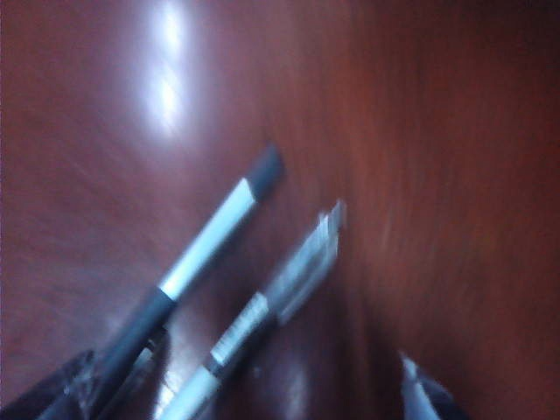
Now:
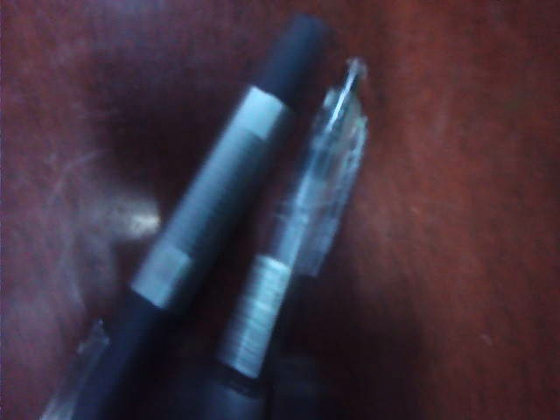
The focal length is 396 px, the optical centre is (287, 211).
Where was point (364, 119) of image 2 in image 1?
[339, 234]
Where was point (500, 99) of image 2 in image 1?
[422, 230]
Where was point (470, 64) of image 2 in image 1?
[402, 209]
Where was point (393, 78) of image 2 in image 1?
[356, 213]
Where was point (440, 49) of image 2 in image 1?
[384, 200]
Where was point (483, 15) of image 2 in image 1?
[409, 184]
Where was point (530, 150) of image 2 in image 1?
[444, 262]
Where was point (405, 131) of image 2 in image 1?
[364, 243]
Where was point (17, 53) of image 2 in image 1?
[153, 185]
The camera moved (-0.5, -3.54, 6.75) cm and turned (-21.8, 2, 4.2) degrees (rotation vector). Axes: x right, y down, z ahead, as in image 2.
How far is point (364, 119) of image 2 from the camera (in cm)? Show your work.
In image 1: (339, 234)
Lens distortion: small
Corrected for the turn = (339, 234) rotated by (21.8, -2, -4.2) degrees = (323, 75)
Shift in y = 75 - 119 = -44 px
Pixels from centre = 75 - 211 = -136 px
Depth = (focal length * move down - pixels from centre * move ahead) / shift = (396 * (-3.54) - (-136) * 6.75) / (-44) = (-1401.84 - (-918)) / (-44) = -483.84 / (-44) = 11.0 cm
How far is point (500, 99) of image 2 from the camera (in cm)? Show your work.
In image 1: (422, 230)
Lens distortion: small
Corrected for the turn = (422, 230) rotated by (21.8, -2, -4.2) degrees = (410, 65)
Shift in x = 410 - 500 = -90 px
Pixels from centre = 410 - 287 = 123 px
Depth = (focal length * move right - pixels from centre * move ahead) / shift = (396 * (-0.5) - 123 * 6.75) / (-90) = (-198 - 830.25) / (-90) = -1028.25 / (-90) = 11.4 cm
